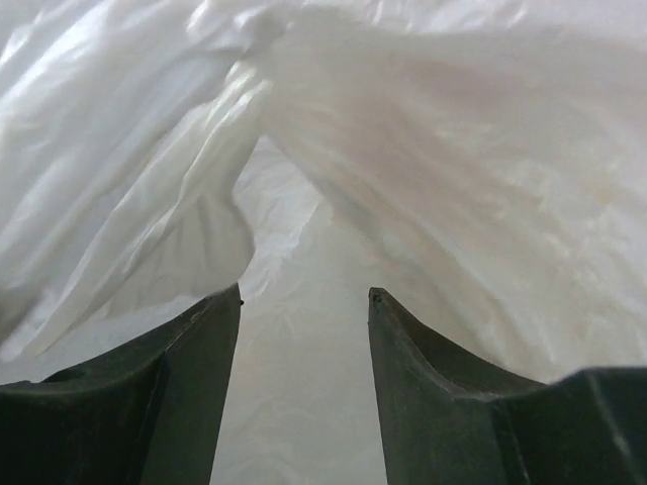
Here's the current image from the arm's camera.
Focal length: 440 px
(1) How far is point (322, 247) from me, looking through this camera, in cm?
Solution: Its depth is about 20.7 cm.
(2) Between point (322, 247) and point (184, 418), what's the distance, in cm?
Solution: It's about 12.5 cm.
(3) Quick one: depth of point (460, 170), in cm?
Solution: Estimated at 19.6 cm.
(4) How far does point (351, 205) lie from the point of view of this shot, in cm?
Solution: Depth: 20.4 cm.
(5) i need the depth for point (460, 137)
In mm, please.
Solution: I'd estimate 195 mm.
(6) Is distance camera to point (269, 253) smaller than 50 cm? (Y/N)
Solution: Y
